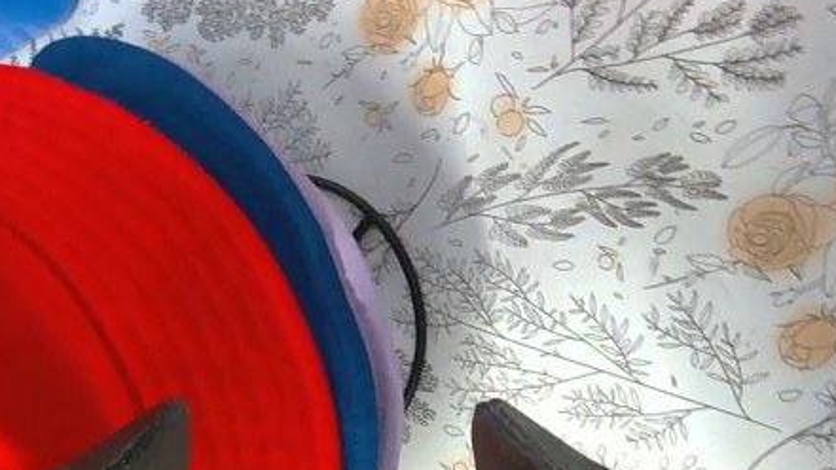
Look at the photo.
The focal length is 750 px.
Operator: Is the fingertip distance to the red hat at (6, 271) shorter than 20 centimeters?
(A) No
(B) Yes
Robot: (B)
